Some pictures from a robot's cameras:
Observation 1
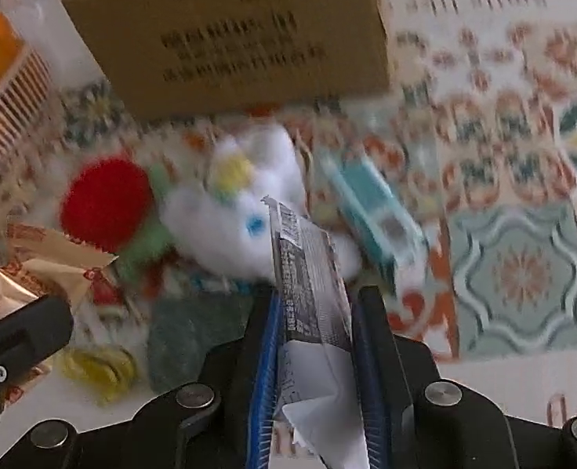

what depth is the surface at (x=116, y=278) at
From the viewpoint of this photo, the surface at (x=116, y=278) is 13 in away.
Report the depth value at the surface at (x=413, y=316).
The camera's distance to the surface at (x=413, y=316) comes out to 11 in.
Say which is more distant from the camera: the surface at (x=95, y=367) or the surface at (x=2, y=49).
Of the surface at (x=95, y=367) and the surface at (x=2, y=49), the camera is farther from the surface at (x=2, y=49).
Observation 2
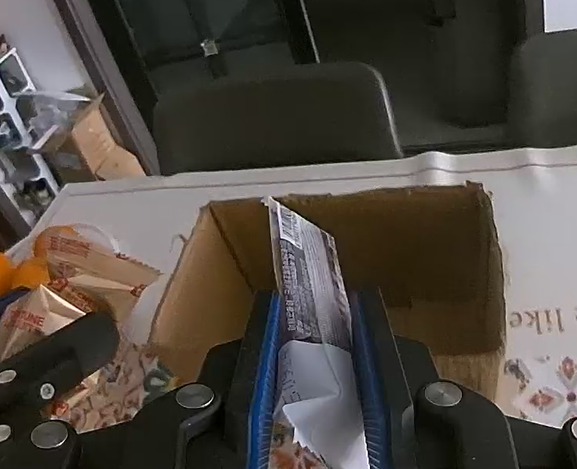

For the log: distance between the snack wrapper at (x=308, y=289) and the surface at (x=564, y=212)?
The actual distance between the snack wrapper at (x=308, y=289) and the surface at (x=564, y=212) is close to 18 in.
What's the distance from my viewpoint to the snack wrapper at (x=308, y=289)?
In this image, the depth of the snack wrapper at (x=308, y=289) is roughly 5 in.
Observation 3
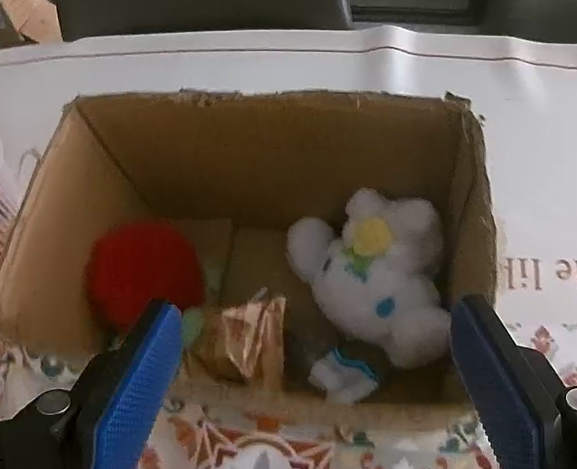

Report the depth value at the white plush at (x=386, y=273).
From where the picture was taken, the white plush at (x=386, y=273) is about 11 in away.
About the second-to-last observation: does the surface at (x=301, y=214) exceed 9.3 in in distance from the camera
yes
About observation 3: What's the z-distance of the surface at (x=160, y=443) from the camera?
Measured from the camera, the surface at (x=160, y=443) is 13 in away.
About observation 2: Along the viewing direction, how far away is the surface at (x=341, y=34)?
Relative to the camera, the surface at (x=341, y=34) sits at a depth of 103 in.
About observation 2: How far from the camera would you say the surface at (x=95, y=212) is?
The range from the camera to the surface at (x=95, y=212) is 29 in.
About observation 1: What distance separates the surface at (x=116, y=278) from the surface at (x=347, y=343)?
The distance separating the surface at (x=116, y=278) and the surface at (x=347, y=343) is roughly 11 in.
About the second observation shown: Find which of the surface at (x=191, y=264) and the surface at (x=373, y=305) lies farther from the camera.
Comparing how far the surface at (x=191, y=264) and the surface at (x=373, y=305) are from the camera, the farther is the surface at (x=191, y=264).
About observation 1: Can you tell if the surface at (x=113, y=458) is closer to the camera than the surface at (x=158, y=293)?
yes
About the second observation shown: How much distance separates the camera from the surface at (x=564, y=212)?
In camera coordinates, the surface at (x=564, y=212) has a depth of 19 in.
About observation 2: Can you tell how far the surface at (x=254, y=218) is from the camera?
Along the camera's viewing axis, the surface at (x=254, y=218) is 16 in out.
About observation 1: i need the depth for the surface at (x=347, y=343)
The distance from the camera to the surface at (x=347, y=343) is 4 in.
